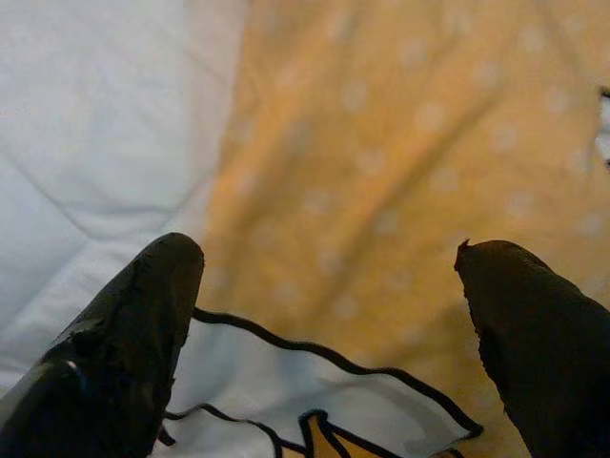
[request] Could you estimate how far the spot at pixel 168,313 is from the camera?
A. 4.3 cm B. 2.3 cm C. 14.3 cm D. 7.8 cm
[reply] D
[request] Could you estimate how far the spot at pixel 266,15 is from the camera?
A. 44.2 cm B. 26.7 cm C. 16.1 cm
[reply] C
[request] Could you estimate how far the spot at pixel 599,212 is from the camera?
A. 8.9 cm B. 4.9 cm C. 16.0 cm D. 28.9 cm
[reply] C
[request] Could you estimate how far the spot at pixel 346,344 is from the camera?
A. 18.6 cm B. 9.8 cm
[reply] A
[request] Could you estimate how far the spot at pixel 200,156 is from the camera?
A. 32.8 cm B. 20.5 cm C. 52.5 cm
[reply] B
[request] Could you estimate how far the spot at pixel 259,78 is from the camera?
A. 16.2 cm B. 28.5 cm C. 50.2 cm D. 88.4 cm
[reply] A
